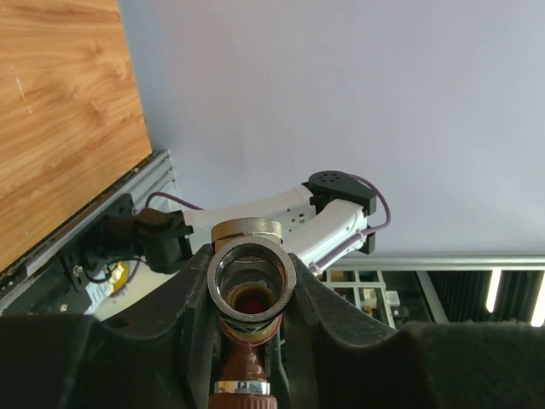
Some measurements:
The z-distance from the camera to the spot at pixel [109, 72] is 599 millimeters.
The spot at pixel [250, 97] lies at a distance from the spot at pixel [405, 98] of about 302 millimeters.
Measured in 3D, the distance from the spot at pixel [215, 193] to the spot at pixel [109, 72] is 350 millimeters.
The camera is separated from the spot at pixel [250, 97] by 752 millimeters.
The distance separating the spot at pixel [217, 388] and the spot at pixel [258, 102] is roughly 641 millimeters.
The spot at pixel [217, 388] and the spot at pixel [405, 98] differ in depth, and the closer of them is the spot at pixel [217, 388].
